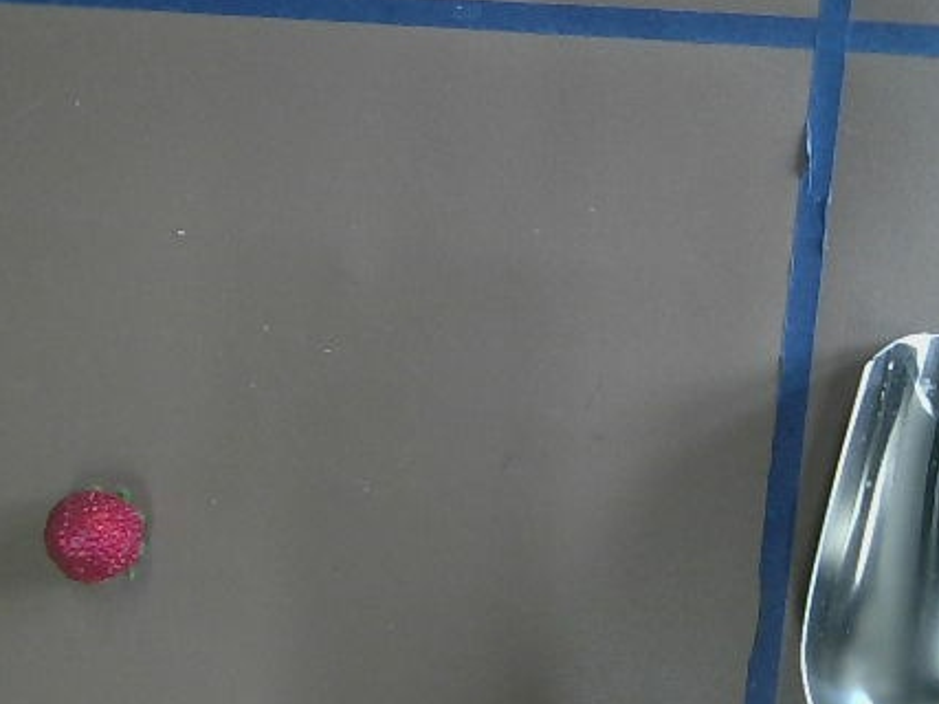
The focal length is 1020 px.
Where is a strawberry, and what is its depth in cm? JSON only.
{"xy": [95, 531], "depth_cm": 33.7}
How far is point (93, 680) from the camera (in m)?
0.364
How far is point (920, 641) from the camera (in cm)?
30.7
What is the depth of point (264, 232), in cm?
35.1
